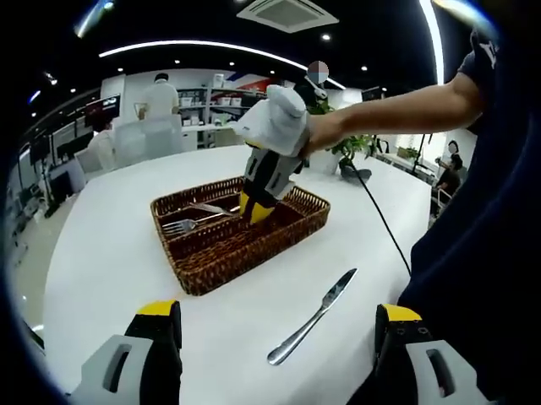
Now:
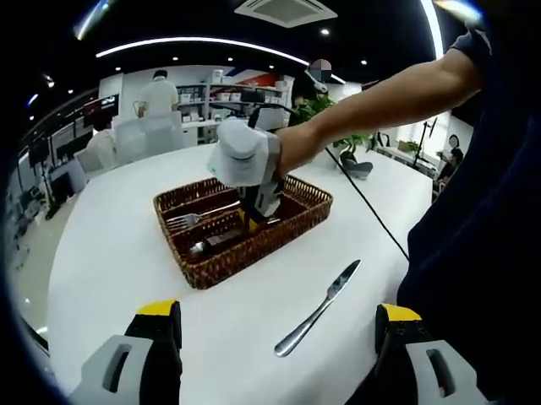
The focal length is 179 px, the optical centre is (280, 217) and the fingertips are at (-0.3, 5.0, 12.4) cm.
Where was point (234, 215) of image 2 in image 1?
[230, 222]
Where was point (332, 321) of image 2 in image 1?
[329, 326]
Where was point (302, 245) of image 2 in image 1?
[298, 253]
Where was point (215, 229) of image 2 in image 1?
[211, 236]
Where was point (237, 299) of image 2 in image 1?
[231, 306]
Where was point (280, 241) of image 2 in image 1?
[276, 249]
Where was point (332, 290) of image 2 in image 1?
[328, 299]
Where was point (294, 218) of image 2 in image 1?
[291, 226]
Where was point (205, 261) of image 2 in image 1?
[200, 269]
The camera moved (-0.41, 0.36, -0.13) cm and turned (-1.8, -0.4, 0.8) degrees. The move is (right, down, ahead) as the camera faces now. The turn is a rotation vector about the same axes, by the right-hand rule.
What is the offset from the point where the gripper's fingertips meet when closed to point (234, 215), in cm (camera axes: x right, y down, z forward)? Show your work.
In image 1: (230, 222)
Lens distortion: small
Corrected for the turn = (230, 222) rotated by (1.8, 0.4, -0.8) degrees = (231, 217)
Shift in x = 231 - 234 = -3 px, too small to triangulate
Depth: about 32.2 cm
Right of the camera = (x - centre x) * depth / focal length = (234 - 280) * 32.2 / 179 = -8.3 cm
Down from the camera = (y - centre y) * depth / focal length = (215 - 217) * 32.2 / 179 = -0.4 cm
From the fingertips = (right, down, depth) - fingertips = (-8.3, -0.4, 32.2) - (-0.3, 5.0, 12.4) = (-8.0, -5.4, 19.8) cm
Would closing now pinch that exact spot? no
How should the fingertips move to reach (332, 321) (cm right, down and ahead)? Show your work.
In image 1: (329, 326)
Lens distortion: too large to triangulate
Depth: about 20.8 cm
Right of the camera: about 7.2 cm
Down from the camera: about 14.3 cm
From the fingertips = (right, down, depth) - fingertips = (7.2, 14.3, 20.8) - (-0.3, 5.0, 12.4) = (7.5, 9.3, 8.4) cm
Would closing now pinch that exact spot? no
